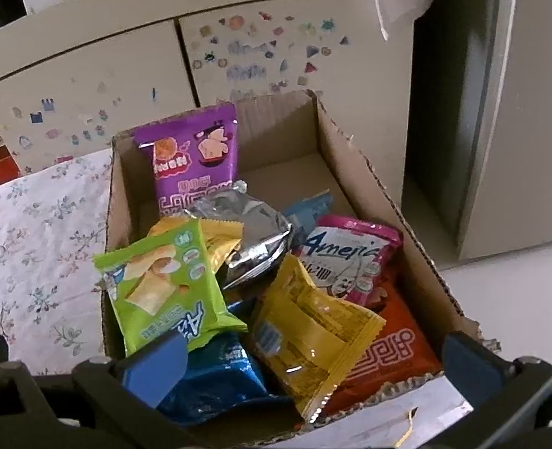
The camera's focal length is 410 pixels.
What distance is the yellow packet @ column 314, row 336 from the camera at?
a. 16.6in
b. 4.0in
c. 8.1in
c.

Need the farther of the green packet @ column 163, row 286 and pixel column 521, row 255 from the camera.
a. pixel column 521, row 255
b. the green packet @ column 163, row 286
a.

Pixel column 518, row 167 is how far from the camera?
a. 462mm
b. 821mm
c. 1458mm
a.

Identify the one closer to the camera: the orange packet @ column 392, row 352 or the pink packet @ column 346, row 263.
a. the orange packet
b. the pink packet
a.

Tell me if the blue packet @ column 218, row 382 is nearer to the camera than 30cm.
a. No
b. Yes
b.

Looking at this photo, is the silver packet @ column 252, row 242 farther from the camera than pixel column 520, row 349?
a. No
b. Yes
a.

